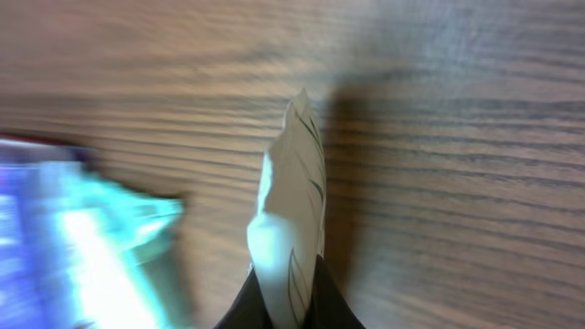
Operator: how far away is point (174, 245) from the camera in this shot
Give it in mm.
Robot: 215 millimeters
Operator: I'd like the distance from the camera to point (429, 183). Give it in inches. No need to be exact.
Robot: 6 inches
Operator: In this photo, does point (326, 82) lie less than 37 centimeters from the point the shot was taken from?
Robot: yes
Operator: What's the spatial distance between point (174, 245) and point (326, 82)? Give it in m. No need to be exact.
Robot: 0.16 meters
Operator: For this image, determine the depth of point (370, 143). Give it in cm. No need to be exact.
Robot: 15 centimeters
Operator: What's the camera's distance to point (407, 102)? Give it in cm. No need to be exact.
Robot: 14 centimeters
